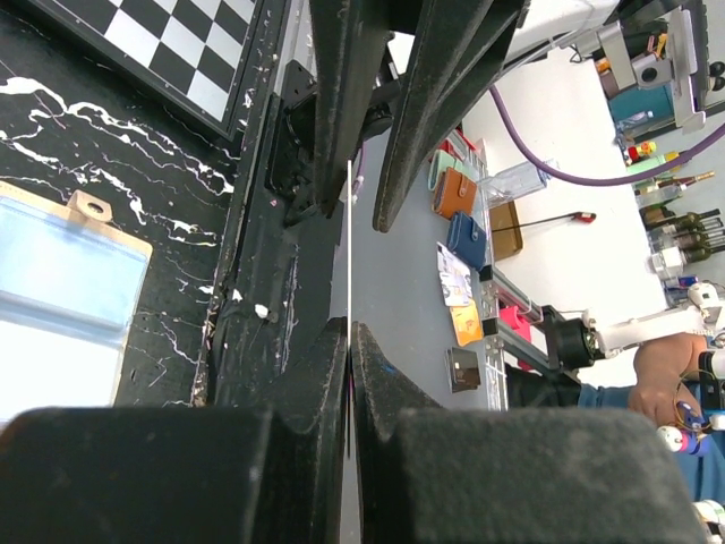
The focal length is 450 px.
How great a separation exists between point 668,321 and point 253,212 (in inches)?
30.06

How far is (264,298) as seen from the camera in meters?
0.421

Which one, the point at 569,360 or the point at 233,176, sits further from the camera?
the point at 569,360

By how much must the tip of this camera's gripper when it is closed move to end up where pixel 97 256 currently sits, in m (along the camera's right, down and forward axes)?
(-0.173, -0.031, 0.150)

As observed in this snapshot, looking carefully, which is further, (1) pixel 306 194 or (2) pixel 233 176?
(1) pixel 306 194

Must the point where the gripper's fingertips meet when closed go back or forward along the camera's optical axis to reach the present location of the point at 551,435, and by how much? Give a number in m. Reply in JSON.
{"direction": "back", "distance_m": 0.117}

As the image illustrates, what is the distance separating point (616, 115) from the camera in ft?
8.559

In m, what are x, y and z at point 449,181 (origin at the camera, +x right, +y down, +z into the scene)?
(0.162, -0.160, 0.756)

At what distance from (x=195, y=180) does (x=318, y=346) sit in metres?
0.325

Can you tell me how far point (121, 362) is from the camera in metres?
0.295

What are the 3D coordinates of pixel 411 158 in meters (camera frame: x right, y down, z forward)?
(0.017, -0.034, 0.128)

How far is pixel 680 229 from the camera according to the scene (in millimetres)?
2197

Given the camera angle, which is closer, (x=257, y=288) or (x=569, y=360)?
(x=257, y=288)

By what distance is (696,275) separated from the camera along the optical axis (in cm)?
215.9

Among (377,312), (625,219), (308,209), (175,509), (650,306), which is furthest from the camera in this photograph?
(625,219)

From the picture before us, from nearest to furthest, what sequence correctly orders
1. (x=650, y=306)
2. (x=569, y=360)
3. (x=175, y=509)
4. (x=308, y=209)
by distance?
(x=175, y=509) → (x=308, y=209) → (x=569, y=360) → (x=650, y=306)

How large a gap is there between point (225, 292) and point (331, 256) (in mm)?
152

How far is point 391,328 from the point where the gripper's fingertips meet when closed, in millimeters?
423

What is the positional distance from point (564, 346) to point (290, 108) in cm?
80.3

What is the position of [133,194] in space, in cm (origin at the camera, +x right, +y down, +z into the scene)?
(-17.2, -6.3, 34.3)

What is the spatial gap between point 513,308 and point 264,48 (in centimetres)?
67.4

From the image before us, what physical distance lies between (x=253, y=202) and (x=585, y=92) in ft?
9.364

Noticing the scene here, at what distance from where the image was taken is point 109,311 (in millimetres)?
295

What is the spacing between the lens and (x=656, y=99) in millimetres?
2510

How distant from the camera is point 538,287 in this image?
8.023 feet

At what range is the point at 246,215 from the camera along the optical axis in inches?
16.87

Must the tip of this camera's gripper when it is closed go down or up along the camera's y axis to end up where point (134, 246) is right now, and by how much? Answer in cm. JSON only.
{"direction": "up", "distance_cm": 4.0}
